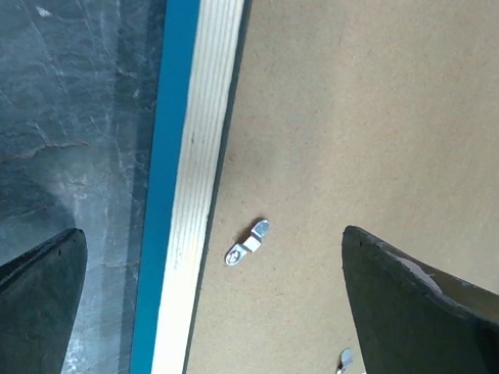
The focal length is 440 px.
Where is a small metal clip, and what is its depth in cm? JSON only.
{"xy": [247, 246], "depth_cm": 18.0}
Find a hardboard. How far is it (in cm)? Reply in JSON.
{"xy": [438, 47], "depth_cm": 18.9}
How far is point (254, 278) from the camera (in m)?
0.195
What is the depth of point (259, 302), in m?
0.206
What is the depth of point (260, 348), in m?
0.223
